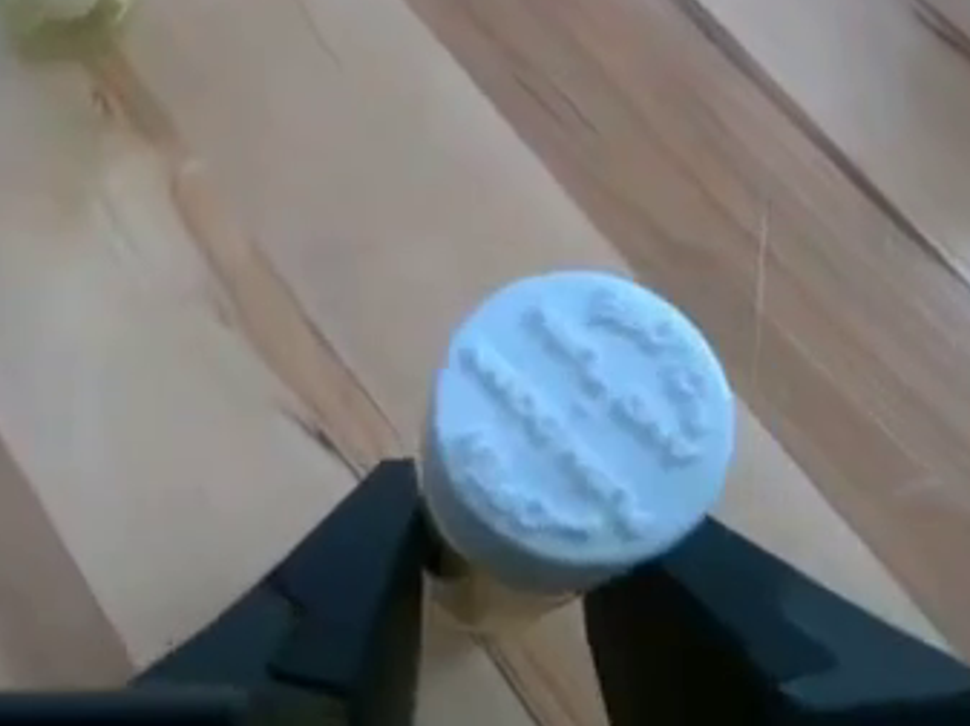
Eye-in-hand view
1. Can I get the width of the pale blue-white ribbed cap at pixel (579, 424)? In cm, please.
2.3 centimetres
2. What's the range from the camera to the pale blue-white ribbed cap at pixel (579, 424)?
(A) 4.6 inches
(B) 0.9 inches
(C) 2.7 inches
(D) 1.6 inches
C
